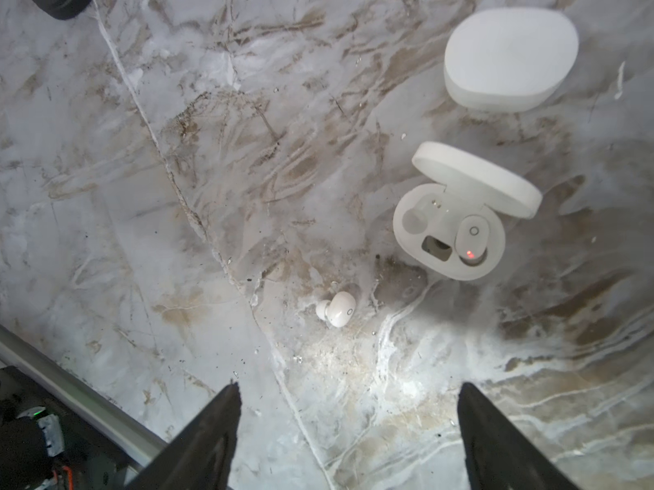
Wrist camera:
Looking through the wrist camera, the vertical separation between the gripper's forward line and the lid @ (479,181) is 6cm up.
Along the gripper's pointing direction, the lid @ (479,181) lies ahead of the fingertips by 5cm.
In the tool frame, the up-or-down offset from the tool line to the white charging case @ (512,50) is 11cm up.
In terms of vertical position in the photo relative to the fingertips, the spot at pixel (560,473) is further down.
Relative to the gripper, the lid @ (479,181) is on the right.
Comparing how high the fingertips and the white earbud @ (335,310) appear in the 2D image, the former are lower.
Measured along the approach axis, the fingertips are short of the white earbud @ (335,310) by 7cm.
